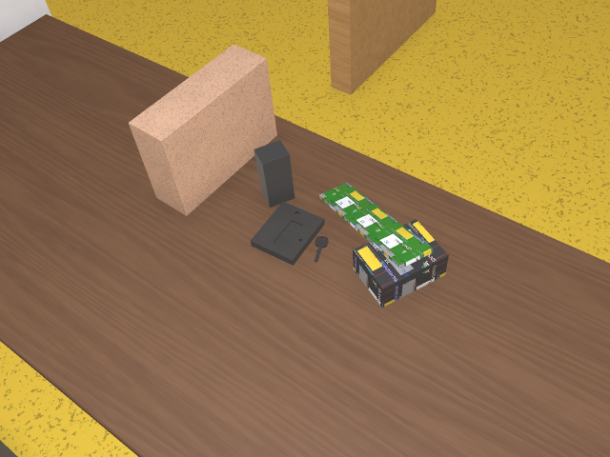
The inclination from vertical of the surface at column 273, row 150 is 90 degrees.
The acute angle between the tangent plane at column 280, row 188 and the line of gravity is 0 degrees.
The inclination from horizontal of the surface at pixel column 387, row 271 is 0 degrees.
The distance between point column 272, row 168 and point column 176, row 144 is 150mm.
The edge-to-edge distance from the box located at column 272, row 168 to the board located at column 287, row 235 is 8mm.
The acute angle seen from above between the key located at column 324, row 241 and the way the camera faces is 20 degrees.
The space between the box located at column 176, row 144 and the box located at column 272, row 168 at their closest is 71mm.
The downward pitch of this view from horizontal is 50 degrees.
